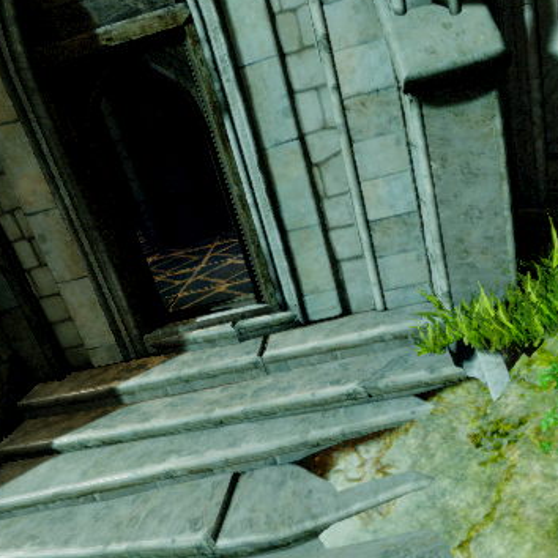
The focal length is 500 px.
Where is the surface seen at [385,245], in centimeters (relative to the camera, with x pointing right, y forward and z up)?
(95, 442, 29)

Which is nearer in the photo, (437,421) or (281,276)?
(437,421)

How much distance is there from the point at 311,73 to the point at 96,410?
3.54 meters

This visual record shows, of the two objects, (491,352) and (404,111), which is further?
(404,111)

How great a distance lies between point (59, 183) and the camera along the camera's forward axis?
4506mm

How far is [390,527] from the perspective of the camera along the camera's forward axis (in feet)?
10.3

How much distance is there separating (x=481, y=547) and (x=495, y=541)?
0.30ft

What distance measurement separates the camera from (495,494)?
9.57 feet

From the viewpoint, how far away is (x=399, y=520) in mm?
3146

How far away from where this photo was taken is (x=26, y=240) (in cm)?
476

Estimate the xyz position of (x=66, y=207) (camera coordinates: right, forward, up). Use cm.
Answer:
(-185, 457, 63)

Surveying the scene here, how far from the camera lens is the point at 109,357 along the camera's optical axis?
508 centimetres

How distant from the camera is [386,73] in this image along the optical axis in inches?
155

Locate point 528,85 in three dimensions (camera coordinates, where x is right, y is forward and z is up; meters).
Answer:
(1.88, 3.74, 1.45)

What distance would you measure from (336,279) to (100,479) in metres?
2.56

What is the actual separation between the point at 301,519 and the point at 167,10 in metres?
3.87

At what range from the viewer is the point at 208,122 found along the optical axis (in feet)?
14.3

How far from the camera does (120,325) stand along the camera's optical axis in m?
4.95

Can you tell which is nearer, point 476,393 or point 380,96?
point 476,393

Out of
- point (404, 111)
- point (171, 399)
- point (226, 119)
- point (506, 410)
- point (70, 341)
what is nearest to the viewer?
point (506, 410)

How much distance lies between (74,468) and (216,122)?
3.09 m

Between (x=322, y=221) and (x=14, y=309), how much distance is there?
3.06 meters

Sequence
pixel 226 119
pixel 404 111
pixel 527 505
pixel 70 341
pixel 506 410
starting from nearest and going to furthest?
pixel 527 505, pixel 506 410, pixel 404 111, pixel 226 119, pixel 70 341
